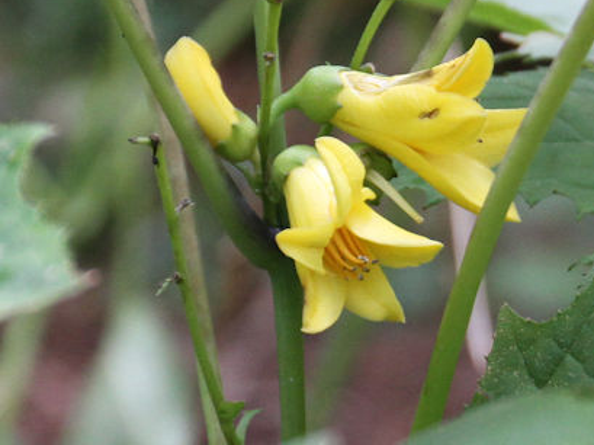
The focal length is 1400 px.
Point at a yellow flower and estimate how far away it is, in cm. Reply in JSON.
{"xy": [343, 240], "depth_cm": 25.1}
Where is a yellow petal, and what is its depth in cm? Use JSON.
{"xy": [442, 170], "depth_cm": 25.2}
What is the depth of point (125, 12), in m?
0.243
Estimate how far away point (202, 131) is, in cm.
25.2
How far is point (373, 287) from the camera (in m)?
0.254
